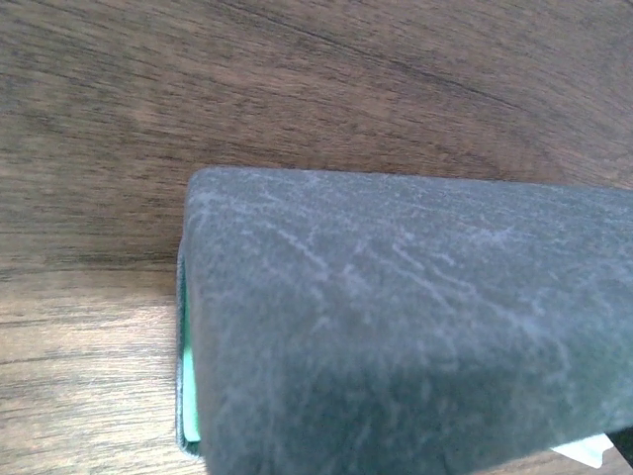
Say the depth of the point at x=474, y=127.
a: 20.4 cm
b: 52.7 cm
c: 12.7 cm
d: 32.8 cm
c

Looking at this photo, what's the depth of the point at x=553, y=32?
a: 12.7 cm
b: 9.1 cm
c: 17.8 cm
a

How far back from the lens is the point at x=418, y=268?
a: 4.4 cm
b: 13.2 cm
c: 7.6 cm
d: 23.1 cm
a

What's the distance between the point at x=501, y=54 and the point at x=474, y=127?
2.4 cm

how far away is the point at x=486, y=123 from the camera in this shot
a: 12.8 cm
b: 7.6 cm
a

